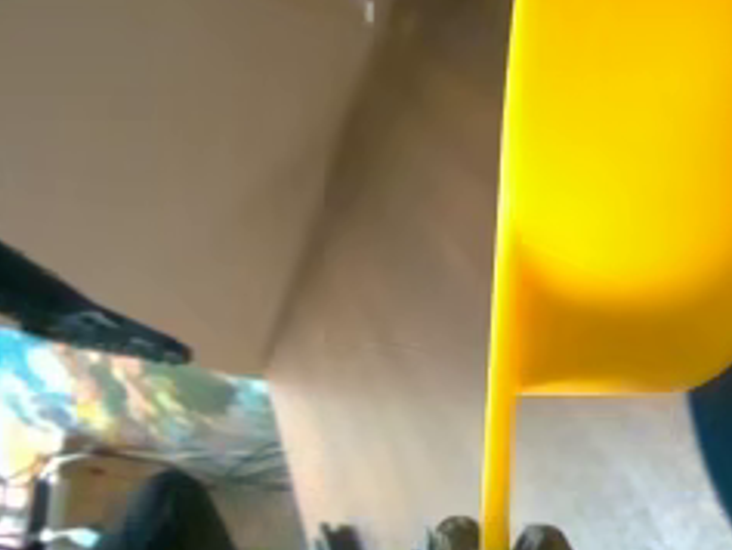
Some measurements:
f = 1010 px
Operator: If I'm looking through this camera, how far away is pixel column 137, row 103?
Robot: around 96.5 centimeters
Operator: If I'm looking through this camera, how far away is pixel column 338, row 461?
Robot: around 79.2 centimeters
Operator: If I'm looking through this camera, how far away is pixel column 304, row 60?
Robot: around 97.3 centimeters
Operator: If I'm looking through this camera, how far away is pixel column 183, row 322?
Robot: around 107.3 centimeters
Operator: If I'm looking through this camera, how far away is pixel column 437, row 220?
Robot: around 71.9 centimeters
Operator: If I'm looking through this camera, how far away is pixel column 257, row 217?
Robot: around 104.0 centimeters
